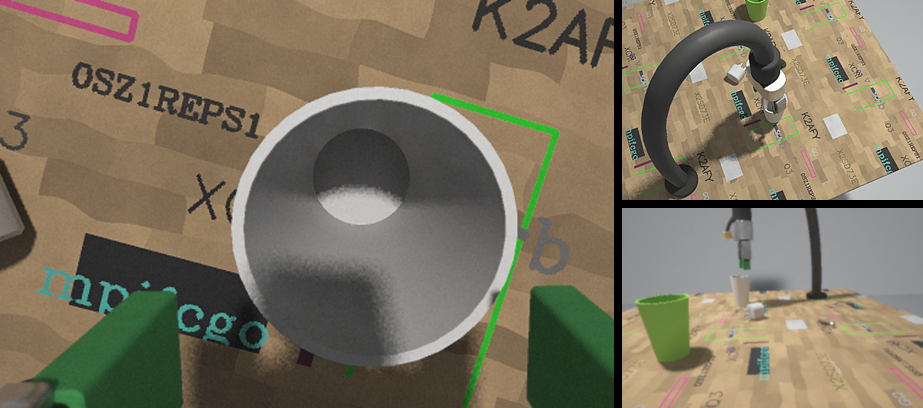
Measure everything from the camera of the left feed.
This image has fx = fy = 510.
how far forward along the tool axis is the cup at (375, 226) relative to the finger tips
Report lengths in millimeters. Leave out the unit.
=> 128
